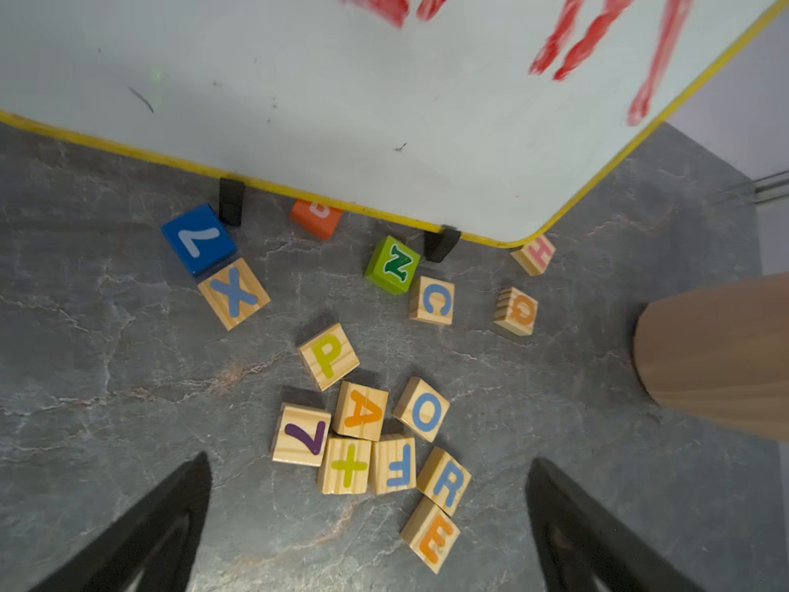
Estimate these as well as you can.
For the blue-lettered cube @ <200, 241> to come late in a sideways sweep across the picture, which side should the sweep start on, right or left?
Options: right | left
right
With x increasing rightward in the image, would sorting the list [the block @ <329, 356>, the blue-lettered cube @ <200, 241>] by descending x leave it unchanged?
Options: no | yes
yes
